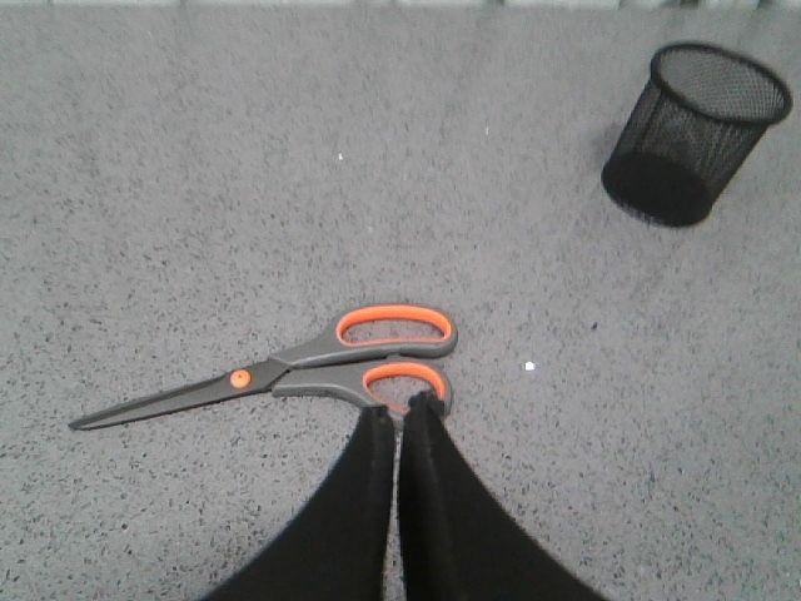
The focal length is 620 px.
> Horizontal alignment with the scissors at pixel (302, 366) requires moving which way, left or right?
The lateral correction needed for the scissors at pixel (302, 366) is to the left.
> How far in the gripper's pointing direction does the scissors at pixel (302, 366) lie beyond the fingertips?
For the fingertips to be even with the scissors at pixel (302, 366), the arm must advance 0.195 metres.
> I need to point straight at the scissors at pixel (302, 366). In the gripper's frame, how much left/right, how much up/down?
The sideways and vertical offset from the gripper's axis to the scissors at pixel (302, 366) is 0.050 metres left and 0.089 metres down.
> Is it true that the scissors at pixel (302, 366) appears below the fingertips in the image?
No.
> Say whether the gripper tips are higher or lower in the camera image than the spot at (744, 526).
The gripper tips are higher in the camera image.
